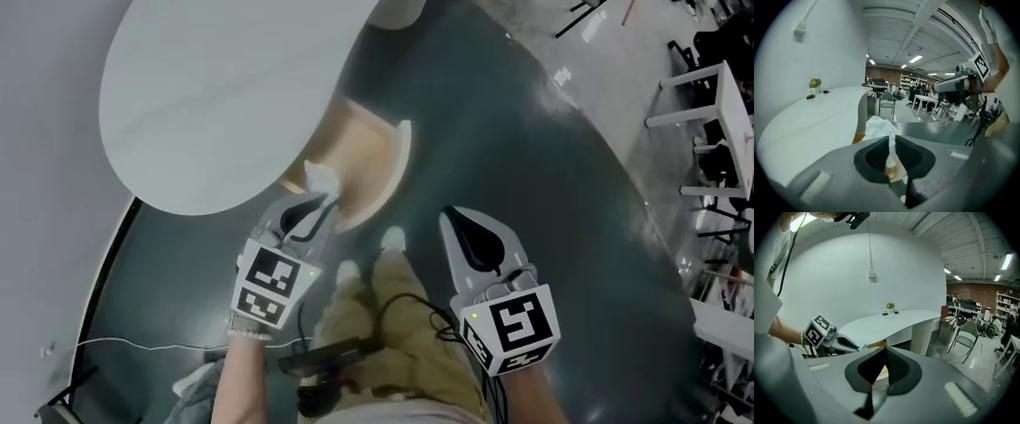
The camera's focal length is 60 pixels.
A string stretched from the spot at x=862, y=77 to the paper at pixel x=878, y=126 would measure 1.91 metres.
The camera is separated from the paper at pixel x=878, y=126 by 0.12 metres.
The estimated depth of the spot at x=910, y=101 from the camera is 4.00 metres.
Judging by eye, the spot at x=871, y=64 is 4.45 metres from the camera.
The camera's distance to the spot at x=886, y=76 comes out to 4.71 metres.
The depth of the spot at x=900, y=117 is 2.11 metres.
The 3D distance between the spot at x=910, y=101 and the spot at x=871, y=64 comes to 4.17 metres.
